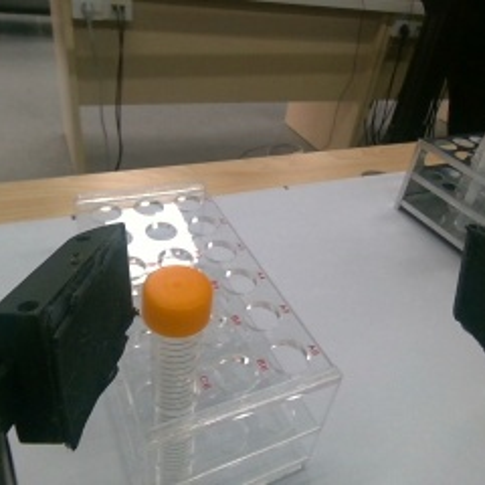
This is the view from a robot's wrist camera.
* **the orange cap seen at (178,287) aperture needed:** 20 millimeters
